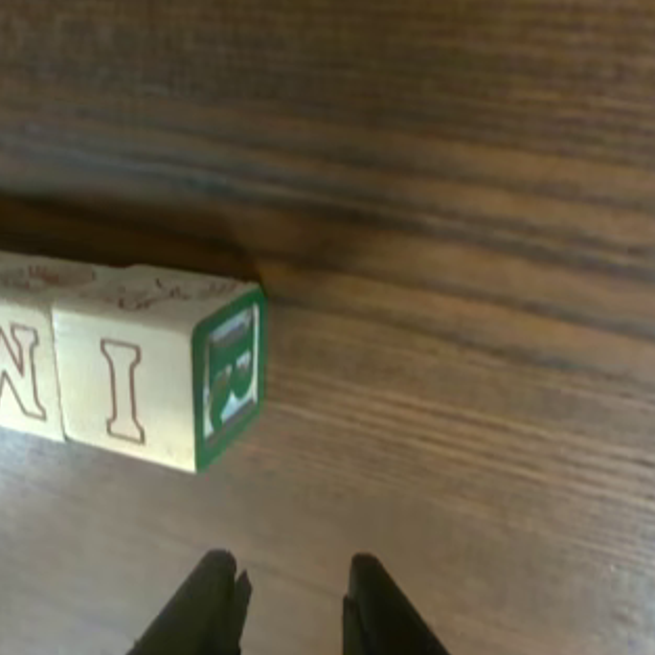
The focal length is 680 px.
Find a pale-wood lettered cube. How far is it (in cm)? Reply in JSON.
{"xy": [160, 331], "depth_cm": 11.8}
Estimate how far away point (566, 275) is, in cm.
11.7
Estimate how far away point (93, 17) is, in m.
0.138
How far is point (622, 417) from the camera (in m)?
0.121
